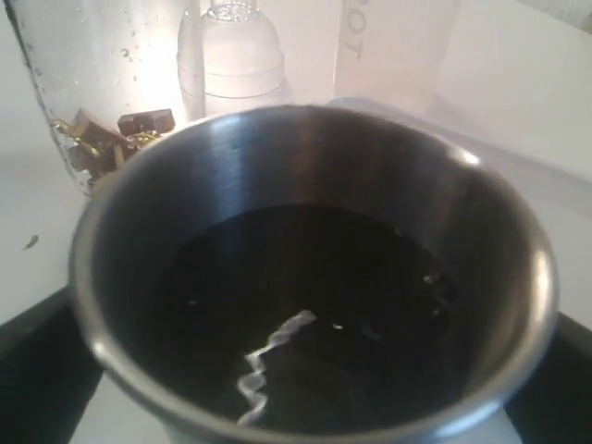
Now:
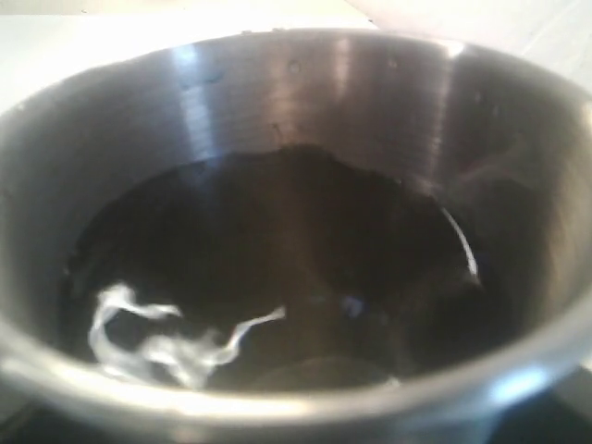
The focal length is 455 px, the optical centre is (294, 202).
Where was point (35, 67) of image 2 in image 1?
out of view
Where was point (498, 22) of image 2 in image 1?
out of view
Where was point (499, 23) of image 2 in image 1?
out of view
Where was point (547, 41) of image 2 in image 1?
out of view
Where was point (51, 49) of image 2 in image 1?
out of view
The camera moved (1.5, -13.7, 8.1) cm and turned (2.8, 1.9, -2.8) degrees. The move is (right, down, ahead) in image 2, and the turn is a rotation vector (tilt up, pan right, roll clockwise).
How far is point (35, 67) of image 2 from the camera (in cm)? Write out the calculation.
Match in image 1: out of view, so can't triangulate
Depth ≈ 60.2 cm
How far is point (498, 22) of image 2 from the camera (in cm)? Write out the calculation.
Match in image 1: out of view, so can't triangulate
Depth ≈ 63.7 cm
